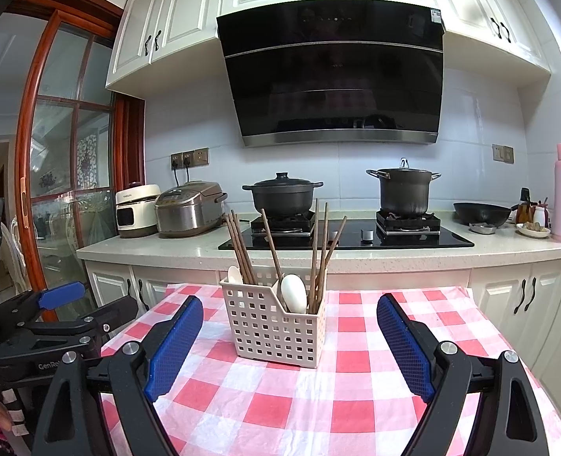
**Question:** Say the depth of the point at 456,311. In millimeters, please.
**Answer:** 420

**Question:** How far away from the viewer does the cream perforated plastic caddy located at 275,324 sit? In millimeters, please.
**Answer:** 337

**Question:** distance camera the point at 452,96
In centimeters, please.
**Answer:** 89.6

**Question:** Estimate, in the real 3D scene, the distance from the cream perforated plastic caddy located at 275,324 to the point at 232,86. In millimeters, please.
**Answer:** 957

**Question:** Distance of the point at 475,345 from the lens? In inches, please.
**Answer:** 11.7

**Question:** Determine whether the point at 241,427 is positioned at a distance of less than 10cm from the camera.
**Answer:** no

